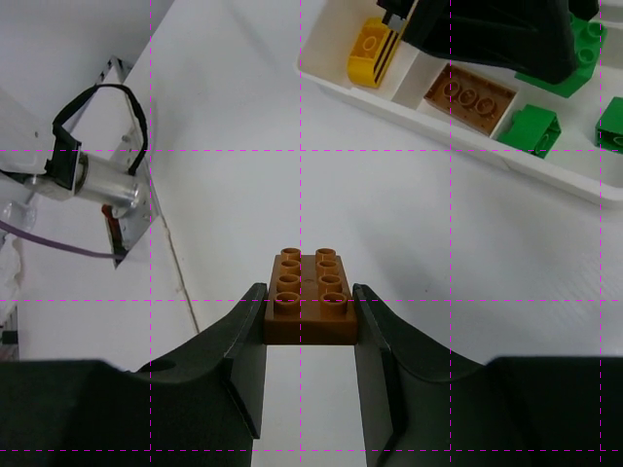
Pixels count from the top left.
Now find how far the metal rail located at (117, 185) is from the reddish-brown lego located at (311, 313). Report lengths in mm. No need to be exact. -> 526 millimetres
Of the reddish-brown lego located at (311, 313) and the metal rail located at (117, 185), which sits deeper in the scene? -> the metal rail
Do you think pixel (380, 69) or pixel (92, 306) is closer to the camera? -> pixel (380, 69)
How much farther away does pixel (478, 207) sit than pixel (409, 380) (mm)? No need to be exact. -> 218 millimetres
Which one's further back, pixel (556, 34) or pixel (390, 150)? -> pixel (390, 150)
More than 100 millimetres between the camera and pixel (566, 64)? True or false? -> true
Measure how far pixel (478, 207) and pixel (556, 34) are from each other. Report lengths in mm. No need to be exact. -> 132 millimetres
